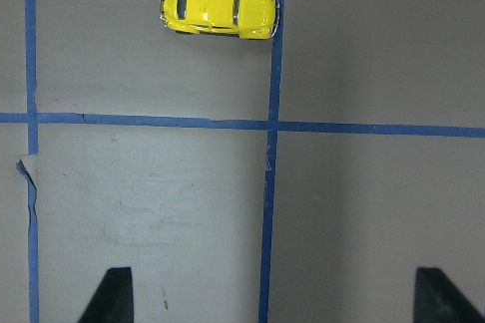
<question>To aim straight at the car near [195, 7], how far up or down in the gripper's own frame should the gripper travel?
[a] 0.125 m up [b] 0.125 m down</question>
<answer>[a] 0.125 m up</answer>
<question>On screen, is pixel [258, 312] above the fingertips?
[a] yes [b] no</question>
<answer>[b] no</answer>
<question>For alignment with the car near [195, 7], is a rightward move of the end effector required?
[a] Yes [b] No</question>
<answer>[b] No</answer>
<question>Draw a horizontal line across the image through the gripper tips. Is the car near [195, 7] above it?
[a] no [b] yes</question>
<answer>[b] yes</answer>
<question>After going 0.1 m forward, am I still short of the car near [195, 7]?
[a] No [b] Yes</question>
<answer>[b] Yes</answer>
